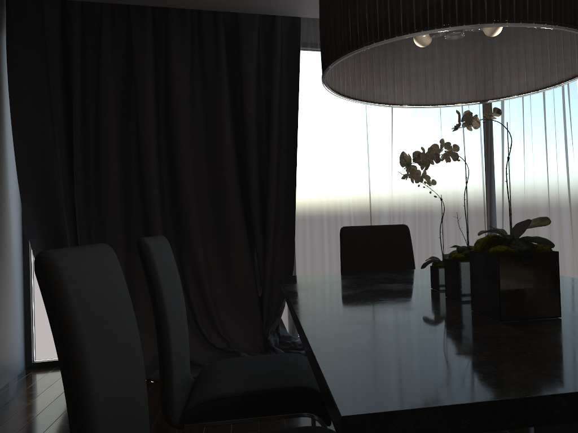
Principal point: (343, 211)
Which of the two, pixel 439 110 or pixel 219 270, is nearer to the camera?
pixel 219 270

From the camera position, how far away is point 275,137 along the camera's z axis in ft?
12.5

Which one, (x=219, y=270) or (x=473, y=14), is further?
(x=219, y=270)

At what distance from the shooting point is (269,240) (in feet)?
12.5

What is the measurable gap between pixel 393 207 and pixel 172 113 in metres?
1.95

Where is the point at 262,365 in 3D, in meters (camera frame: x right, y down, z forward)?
(-0.29, 0.55, 1.77)

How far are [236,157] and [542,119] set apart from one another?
2865 mm

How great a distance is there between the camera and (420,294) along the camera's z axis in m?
1.54

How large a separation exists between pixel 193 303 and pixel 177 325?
2.12 meters

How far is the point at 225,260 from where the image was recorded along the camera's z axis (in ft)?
12.3

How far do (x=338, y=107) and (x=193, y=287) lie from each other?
73.5 inches

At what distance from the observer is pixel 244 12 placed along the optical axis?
353 centimetres

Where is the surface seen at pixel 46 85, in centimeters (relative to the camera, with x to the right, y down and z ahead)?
(-210, -89, 351)

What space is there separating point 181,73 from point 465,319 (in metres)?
3.16

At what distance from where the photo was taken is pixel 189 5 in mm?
3394

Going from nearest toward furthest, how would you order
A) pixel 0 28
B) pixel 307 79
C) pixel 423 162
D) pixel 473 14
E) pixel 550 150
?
pixel 473 14 < pixel 423 162 < pixel 0 28 < pixel 307 79 < pixel 550 150

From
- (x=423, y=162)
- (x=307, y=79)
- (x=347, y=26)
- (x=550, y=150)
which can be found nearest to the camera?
(x=347, y=26)

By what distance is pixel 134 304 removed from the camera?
345 centimetres

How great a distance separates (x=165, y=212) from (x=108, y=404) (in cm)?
296

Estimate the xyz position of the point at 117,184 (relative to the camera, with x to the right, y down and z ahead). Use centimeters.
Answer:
(-158, -19, 346)

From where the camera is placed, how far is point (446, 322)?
112 centimetres

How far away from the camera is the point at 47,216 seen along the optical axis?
3.49 metres

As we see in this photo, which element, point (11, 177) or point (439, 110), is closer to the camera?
point (11, 177)
